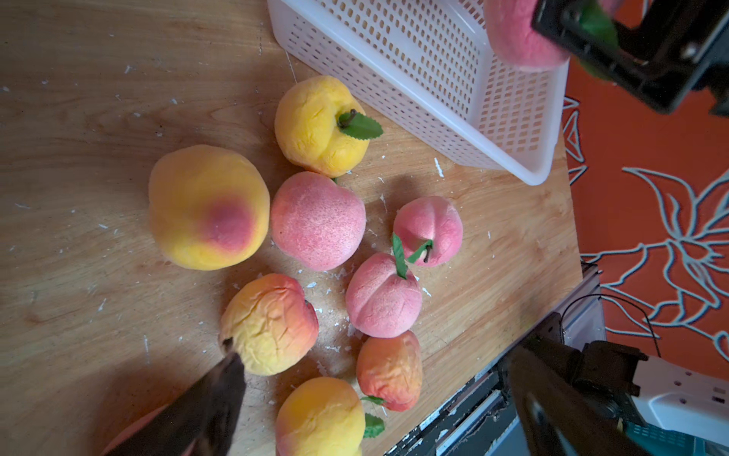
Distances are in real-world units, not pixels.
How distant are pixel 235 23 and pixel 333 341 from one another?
29.9 centimetres

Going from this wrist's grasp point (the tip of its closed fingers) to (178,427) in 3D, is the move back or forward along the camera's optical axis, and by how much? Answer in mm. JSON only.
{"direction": "back", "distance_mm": 30}

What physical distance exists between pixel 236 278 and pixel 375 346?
0.472 ft

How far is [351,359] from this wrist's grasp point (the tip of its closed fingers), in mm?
208

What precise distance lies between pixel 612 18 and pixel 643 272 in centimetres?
64.1

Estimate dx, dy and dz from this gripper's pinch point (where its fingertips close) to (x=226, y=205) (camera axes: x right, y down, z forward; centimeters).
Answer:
(-8.8, -5.9, 6.2)

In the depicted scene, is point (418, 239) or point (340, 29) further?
point (418, 239)

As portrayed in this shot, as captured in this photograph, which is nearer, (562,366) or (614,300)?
(562,366)

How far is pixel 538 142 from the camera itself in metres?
0.306

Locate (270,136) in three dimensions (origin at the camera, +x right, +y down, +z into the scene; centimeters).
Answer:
(-9.3, -7.4, 24.2)

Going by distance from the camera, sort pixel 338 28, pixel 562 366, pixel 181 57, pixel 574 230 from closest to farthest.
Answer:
pixel 338 28 → pixel 181 57 → pixel 562 366 → pixel 574 230

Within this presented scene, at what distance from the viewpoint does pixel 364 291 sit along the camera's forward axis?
23.6 centimetres

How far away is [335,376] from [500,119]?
1.193 ft

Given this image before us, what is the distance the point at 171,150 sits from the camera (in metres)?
0.203

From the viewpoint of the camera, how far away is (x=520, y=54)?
6.30 inches

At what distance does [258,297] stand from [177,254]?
0.057 m

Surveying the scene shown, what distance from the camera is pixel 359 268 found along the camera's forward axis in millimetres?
249

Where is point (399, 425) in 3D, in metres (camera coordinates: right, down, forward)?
(0.037, 0.232, 0.310)

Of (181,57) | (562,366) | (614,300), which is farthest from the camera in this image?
(614,300)

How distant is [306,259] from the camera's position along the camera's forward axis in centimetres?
20.1

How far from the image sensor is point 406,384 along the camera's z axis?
0.235 m

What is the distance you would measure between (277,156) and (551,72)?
34.9 centimetres

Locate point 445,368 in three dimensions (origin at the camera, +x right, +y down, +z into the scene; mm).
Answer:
(105, 188, 349)

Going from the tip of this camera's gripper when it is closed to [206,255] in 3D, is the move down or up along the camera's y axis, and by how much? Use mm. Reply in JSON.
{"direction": "up", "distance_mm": 30}

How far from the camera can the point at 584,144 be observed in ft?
1.896

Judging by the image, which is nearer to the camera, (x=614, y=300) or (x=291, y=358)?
(x=291, y=358)

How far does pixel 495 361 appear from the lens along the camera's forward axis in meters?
0.410
